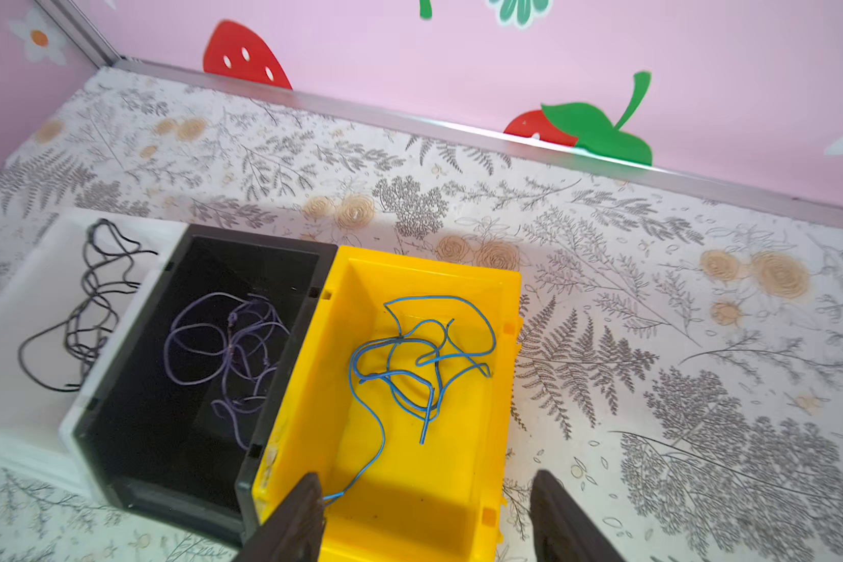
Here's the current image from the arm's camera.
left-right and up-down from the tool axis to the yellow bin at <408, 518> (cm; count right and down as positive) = [-1.0, 13.7]
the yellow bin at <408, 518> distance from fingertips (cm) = 15.9
